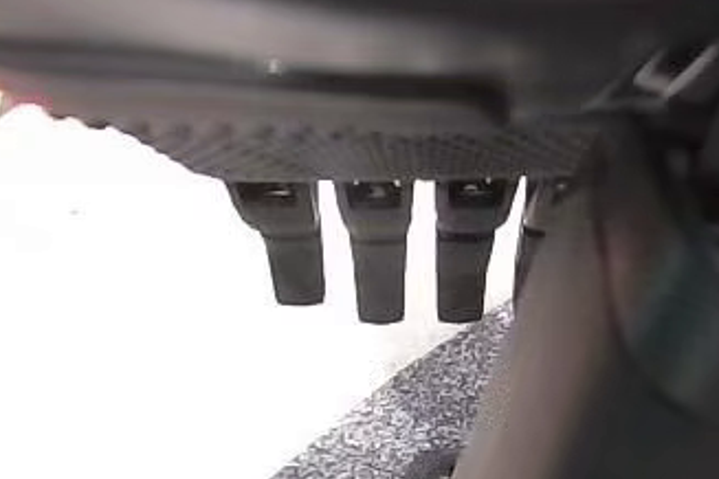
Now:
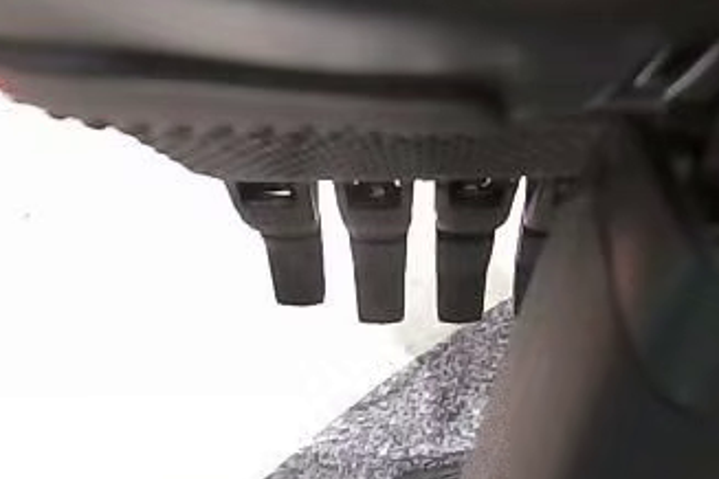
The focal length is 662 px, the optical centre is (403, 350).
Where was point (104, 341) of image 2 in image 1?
[142, 328]
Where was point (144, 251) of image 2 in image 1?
[181, 245]
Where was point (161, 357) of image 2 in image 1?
[196, 343]
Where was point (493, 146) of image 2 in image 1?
on the gripper
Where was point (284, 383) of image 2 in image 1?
[312, 368]
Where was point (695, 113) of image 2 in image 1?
on the gripper
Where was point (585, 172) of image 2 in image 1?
on the gripper
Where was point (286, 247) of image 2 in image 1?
on the gripper
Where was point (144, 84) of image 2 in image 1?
on the gripper
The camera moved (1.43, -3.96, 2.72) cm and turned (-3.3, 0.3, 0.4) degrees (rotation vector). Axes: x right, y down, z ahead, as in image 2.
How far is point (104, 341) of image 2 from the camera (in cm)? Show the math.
In image 1: (142, 328)
Lens distortion: small
With the camera's turn undone = (142, 328) rotated by (3.3, -0.3, -0.4) degrees = (137, 291)
Parallax in y = 291 − 341 = -50 px
Pixels from centre = 291 − 350 = -59 px
Depth = (focal length × move down − pixels from centre × move ahead) / parallax = (662 × (-3.96) − (-59) × 2.72) / (-50) = (-2621.52 − (-160.48)) / (-50) = -2461.04 / (-50) = 49.2 cm
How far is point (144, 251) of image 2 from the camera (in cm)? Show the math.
In image 1: (181, 245)
Lens distortion: small
With the camera's turn undone = (181, 245) rotated by (3.3, -0.3, -0.4) degrees = (174, 207)
Parallax in y = 207 − 251 = -44 px
Pixels from centre = 207 − 350 = -143 px
Depth = (focal length × move down − pixels from centre × move ahead) / parallax = (662 × (-3.96) − (-143) × 2.72) / (-44) = (-2621.52 − (-388.96)) / (-44) = -2232.56 / (-44) = 50.7 cm
